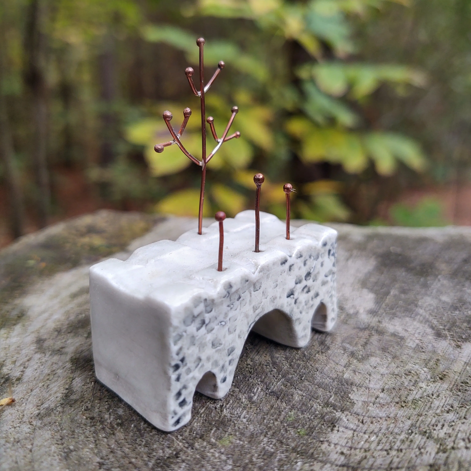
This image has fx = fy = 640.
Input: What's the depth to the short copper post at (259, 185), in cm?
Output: 17.3 cm
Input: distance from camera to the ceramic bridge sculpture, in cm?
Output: 15.6 cm
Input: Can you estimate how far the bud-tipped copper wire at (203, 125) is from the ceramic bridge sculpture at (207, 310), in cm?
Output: 5.8 cm
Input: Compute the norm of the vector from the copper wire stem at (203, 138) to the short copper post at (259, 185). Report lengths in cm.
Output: 2.4 cm
